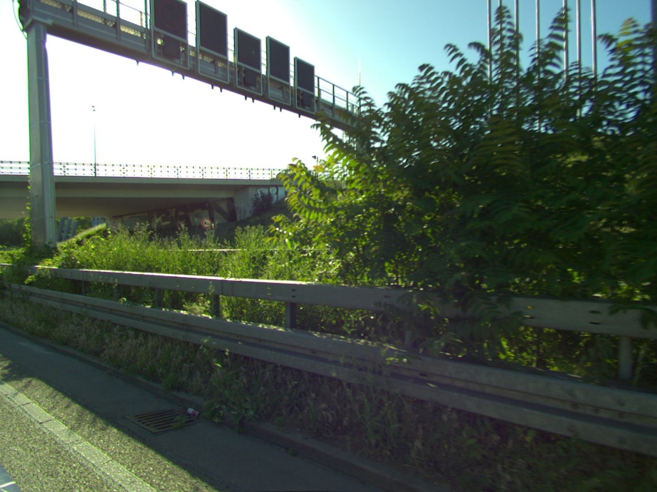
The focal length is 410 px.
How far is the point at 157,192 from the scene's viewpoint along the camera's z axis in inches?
1487

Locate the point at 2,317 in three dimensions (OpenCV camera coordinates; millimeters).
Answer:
(-6797, 1460, 8067)

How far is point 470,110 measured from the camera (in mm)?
2680

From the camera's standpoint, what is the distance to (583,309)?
2471 mm

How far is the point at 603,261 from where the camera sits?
2360 millimetres

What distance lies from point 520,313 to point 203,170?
3751 cm

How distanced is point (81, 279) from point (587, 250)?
735 cm

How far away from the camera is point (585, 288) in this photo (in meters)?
2.55

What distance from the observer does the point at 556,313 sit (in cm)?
253

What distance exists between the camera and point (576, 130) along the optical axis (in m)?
2.45

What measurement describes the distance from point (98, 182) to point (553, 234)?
37510mm

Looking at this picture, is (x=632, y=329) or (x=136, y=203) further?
(x=136, y=203)

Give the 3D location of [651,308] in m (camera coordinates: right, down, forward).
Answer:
(1.58, 0.30, 2.14)

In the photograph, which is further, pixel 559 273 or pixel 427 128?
pixel 427 128

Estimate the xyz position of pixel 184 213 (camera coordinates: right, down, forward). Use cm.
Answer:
(-1686, -367, 4675)

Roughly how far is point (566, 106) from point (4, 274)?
1141cm

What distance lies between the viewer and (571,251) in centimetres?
251

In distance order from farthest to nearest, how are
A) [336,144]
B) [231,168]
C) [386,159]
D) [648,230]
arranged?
[231,168], [386,159], [336,144], [648,230]

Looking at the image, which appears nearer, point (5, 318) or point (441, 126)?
point (441, 126)

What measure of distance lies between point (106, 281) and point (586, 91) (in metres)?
6.45

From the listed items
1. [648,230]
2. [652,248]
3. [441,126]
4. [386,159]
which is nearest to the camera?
[648,230]

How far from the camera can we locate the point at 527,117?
2493mm

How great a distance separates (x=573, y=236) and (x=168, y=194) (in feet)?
130
